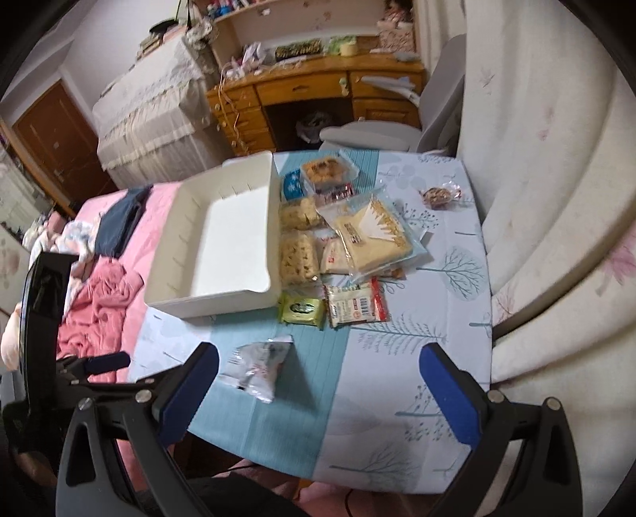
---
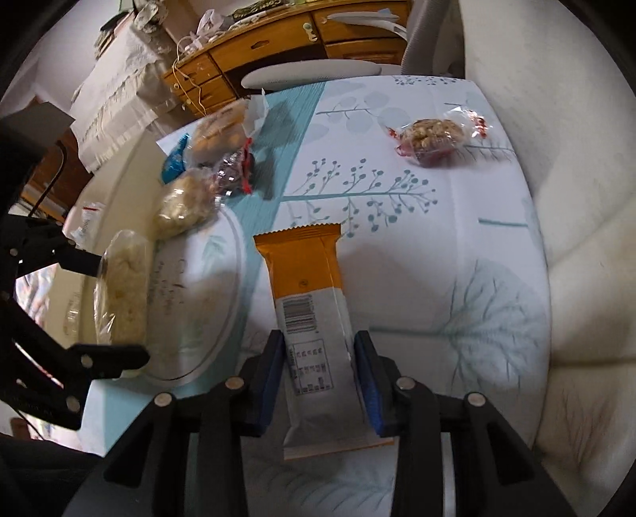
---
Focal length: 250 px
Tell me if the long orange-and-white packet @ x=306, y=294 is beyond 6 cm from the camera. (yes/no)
yes
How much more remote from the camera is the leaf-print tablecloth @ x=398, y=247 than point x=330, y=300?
~3.8 cm
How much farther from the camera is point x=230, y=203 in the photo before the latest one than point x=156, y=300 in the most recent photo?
31.1 cm
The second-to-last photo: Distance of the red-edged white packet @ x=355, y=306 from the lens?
~34.6 cm
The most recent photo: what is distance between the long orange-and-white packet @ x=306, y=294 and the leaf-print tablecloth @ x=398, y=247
~7.5 cm
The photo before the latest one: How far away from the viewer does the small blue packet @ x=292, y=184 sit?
~45.8 cm
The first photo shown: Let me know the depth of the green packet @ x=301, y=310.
~35.6 cm
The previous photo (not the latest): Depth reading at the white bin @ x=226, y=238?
~47.5 cm
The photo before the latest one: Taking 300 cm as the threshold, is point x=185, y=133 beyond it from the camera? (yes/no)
no
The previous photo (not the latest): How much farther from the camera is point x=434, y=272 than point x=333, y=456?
~9.6 cm
